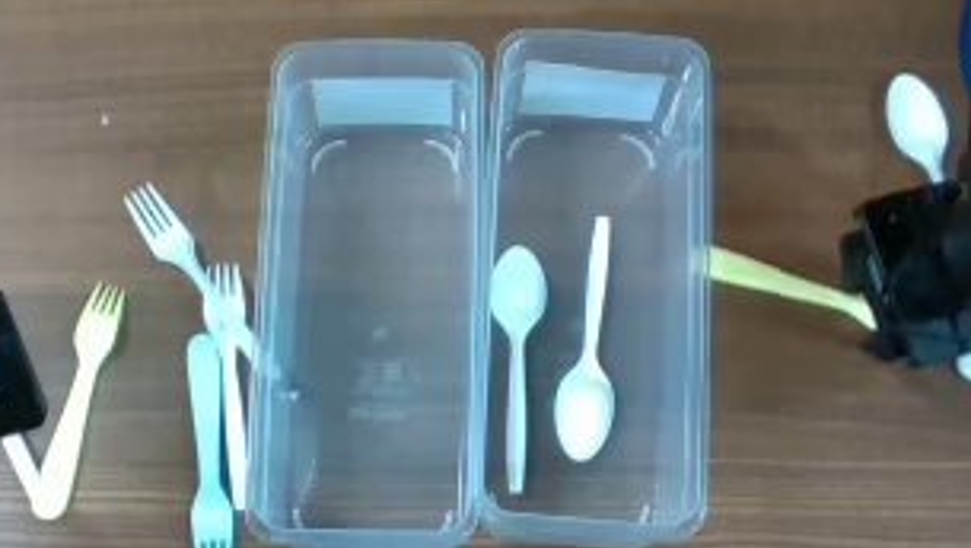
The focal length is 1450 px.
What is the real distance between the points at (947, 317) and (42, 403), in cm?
51.3
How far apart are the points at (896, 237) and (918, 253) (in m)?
0.03
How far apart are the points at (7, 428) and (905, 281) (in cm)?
50.9
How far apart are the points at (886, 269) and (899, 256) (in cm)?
1.0
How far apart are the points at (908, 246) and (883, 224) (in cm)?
2.5
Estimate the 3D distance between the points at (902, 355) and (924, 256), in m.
0.07
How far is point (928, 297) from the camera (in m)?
0.83
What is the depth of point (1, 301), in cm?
67.7
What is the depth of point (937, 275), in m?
0.81
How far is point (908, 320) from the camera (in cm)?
84.2
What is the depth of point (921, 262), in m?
0.82
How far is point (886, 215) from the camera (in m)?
0.86
